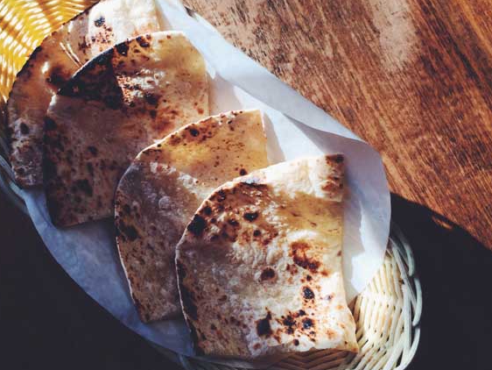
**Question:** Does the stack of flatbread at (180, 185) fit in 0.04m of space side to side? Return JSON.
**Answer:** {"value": false}

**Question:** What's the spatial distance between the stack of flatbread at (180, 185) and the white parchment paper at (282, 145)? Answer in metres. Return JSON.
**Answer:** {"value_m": 0.05}

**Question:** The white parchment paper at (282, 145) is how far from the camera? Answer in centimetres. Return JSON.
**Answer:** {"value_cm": 39}

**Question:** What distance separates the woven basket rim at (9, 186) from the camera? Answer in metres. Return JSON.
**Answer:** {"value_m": 0.38}

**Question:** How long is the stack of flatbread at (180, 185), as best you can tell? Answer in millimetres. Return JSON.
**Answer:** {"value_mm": 184}

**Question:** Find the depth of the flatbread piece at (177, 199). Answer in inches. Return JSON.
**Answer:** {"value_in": 15}

